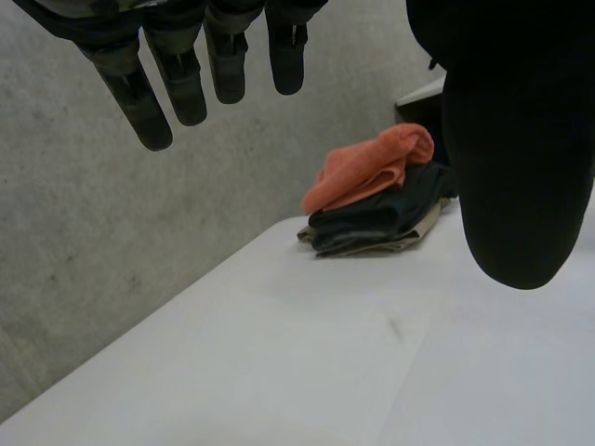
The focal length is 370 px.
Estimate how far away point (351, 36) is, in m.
1.418
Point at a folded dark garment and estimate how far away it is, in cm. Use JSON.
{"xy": [381, 218], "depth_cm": 55.3}
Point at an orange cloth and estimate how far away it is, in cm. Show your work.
Location: (367, 167)
Opposite edges: (308, 191), (432, 141)
Size in pixels = √((432 − 308)² + (191 − 141)²) = 134 px
Physical size ≈ 22.2 cm
Depth = focal length × physical size / size in pixels = 370 × 22.2 / 134 = 61.3 cm
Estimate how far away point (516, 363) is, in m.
0.311
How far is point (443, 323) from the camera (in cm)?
39.0
